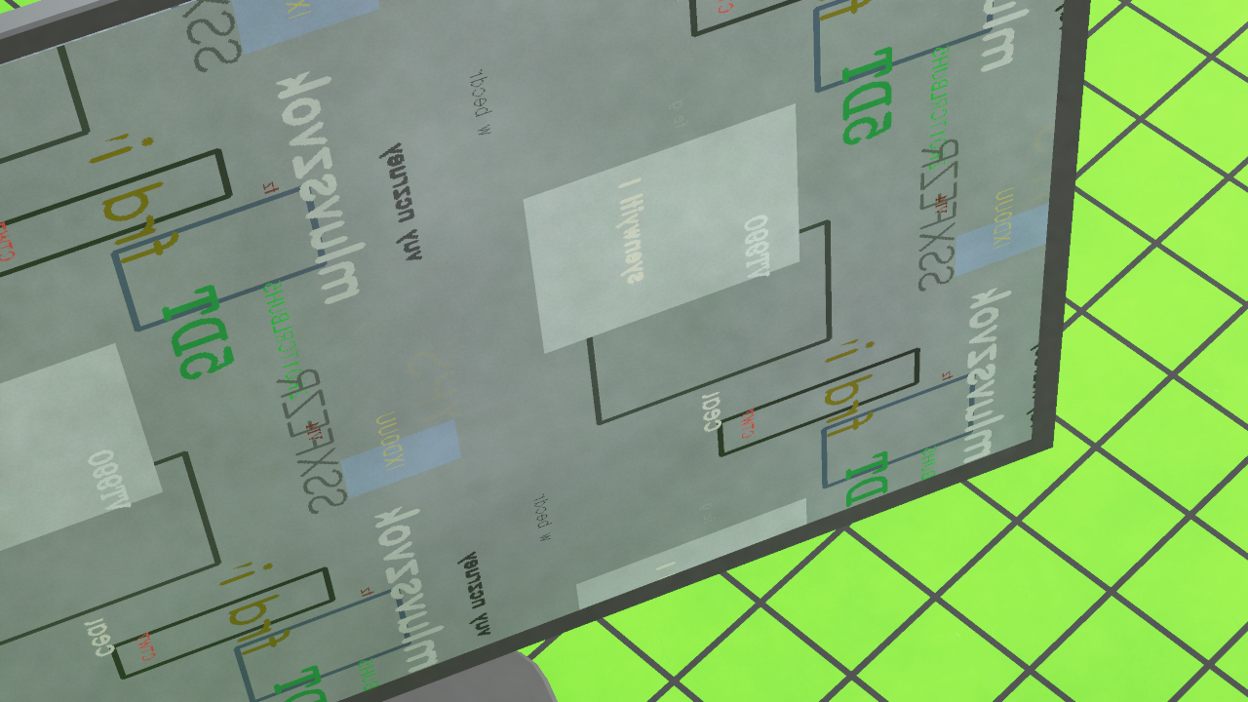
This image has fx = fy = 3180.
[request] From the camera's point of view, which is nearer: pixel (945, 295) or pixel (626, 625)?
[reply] pixel (945, 295)
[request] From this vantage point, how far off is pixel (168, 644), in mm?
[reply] 966
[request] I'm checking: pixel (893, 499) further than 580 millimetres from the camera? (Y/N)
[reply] Y.
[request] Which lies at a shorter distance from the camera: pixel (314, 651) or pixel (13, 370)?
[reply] pixel (13, 370)
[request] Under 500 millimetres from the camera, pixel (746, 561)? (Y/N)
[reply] N.
